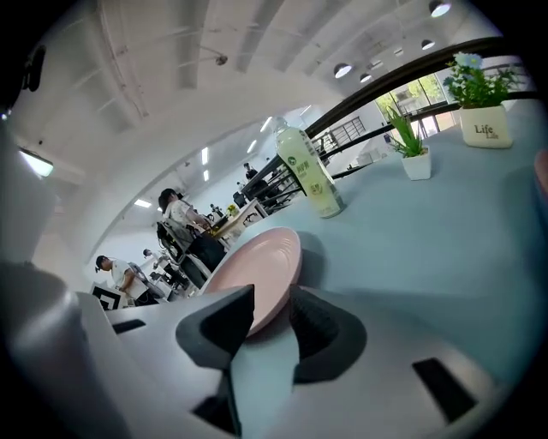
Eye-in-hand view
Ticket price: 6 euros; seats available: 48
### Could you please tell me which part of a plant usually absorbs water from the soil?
The roots usually absorb water from the soil.

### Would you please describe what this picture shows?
A wide-angle view from a gripper shows a pink plate, a bottle and small potted plants on a light blue-green surface, with people at work in a bright white room behind.

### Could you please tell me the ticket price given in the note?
The ticket price is 6 euros.

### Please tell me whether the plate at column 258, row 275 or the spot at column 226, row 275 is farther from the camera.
spot at column 226, row 275

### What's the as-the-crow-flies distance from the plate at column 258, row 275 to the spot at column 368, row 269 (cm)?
18.6

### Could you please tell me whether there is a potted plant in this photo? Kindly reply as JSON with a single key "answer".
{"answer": "yes"}

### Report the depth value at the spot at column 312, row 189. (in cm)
23.4

